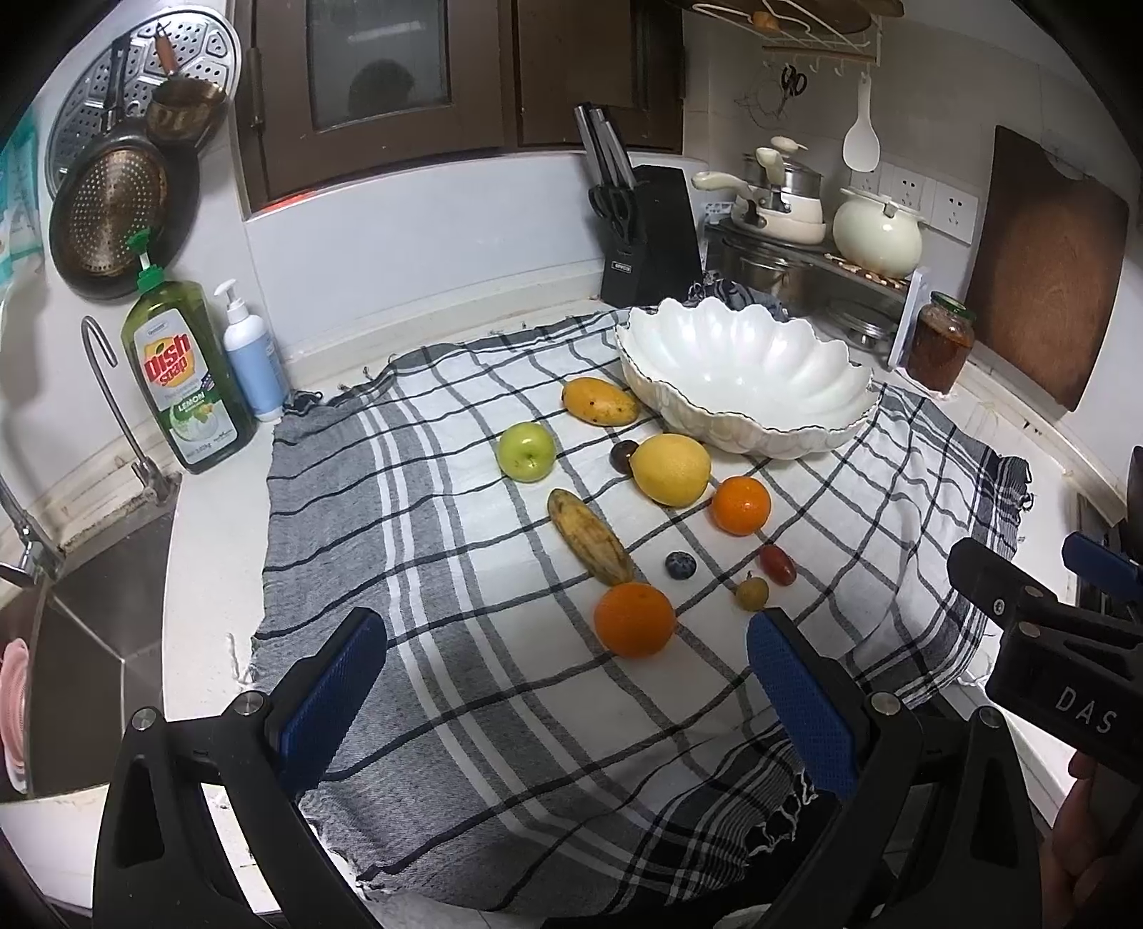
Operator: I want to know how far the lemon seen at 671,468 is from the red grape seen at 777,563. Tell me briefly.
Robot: I'd say 4.1 inches.
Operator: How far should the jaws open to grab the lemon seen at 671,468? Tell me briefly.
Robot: I'd say 2.4 inches.
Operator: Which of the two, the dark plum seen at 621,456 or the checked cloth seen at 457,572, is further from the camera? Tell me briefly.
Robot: That would be the dark plum.
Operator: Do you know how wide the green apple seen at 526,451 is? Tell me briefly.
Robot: My estimate is 1.9 inches.
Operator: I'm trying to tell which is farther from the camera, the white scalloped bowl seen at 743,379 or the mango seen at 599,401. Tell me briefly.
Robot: The white scalloped bowl is more distant.
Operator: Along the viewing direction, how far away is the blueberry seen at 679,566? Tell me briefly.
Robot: Roughly 11.4 inches.
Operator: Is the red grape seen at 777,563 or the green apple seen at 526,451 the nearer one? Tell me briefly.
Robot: The red grape is closest.
